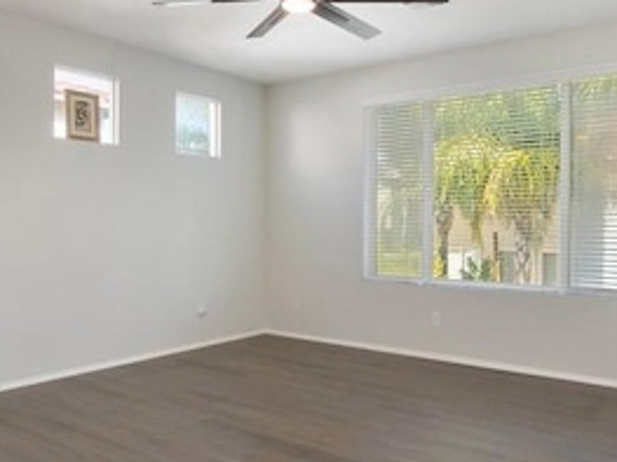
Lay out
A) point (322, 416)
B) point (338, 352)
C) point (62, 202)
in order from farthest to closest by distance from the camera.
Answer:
point (338, 352), point (62, 202), point (322, 416)

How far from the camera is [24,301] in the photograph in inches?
180

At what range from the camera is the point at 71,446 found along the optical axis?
332 centimetres

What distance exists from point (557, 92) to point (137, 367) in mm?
4202

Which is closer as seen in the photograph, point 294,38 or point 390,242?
point 294,38

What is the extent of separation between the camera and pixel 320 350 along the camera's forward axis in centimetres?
588

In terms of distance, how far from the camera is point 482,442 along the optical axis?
344cm

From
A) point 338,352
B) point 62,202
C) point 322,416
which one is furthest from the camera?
point 338,352

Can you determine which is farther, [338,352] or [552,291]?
[338,352]

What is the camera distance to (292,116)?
21.5ft

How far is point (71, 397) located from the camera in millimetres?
4216

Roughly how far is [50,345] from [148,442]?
1.78 meters

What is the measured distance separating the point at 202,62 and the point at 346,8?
1.95 meters

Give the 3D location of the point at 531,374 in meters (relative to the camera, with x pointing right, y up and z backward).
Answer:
(1.84, -1.18, -4.93)

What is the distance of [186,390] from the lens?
14.6ft

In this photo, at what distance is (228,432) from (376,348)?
103 inches

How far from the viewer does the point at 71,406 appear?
4006mm

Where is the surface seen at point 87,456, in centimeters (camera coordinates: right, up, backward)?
(-119, -122, -319)

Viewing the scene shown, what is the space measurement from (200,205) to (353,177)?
159cm

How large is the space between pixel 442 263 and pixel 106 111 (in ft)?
10.9

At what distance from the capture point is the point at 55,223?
4.76 metres

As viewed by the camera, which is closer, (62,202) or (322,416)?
(322,416)

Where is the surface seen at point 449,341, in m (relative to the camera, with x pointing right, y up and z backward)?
(1.29, -1.01, -5.45)
